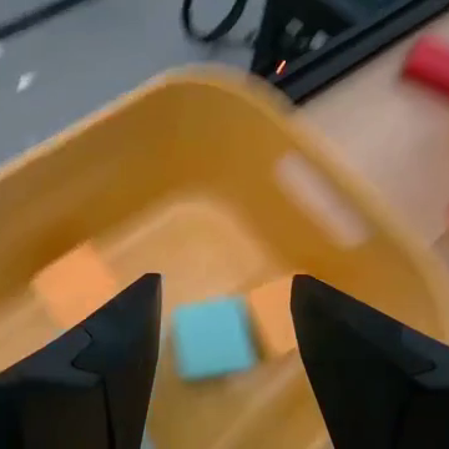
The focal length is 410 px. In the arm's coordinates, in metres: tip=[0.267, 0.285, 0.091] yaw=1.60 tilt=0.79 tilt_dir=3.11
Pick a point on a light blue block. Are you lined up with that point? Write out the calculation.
Light blue block: pixel (213, 337)
Going straight down, the gripper lands at: (204, 341)
Gap right in the picture ≈ 0.004 m
Gap up in the picture ≈ 0.002 m
Picture right, in the arm's axes = (cos(yaw), sin(yaw)) = (cos(1.60), sin(1.60)) = (-0.029, 1.000)
Picture up, in the arm's axes = (-sin(yaw), cos(yaw)) = (-1.000, -0.029)
Move = gap right × picture right + gap up × picture up = 0.004 × (-0.029, 1.000) + 0.002 × (-1.000, -0.029) = (-0.002, 0.004) m
Goal = tip + move = (0.267, 0.285) + (-0.002, 0.004) = (0.265, 0.289) m
Distance to move = √((-0.002)² + 0.004²) = 0.004 m
Lined up (within 0.02 m)? 0.004 < 0.02, so yes
